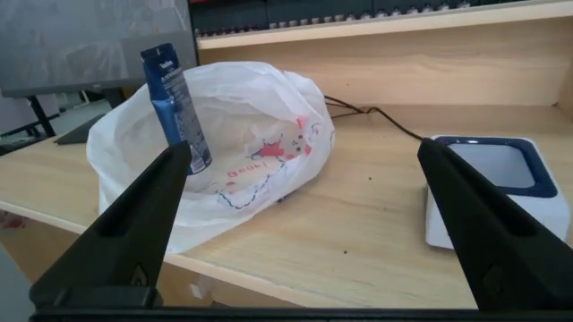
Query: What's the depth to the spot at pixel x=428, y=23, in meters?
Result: 0.465 meters
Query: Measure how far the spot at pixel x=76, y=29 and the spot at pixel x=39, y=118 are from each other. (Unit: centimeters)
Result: 27.9 centimeters
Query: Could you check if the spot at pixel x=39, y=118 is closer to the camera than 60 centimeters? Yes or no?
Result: no
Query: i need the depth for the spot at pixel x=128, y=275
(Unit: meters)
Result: 0.073 meters
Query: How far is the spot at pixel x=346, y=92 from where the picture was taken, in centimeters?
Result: 66.9 centimeters
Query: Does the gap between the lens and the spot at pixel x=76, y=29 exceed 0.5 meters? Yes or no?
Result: yes
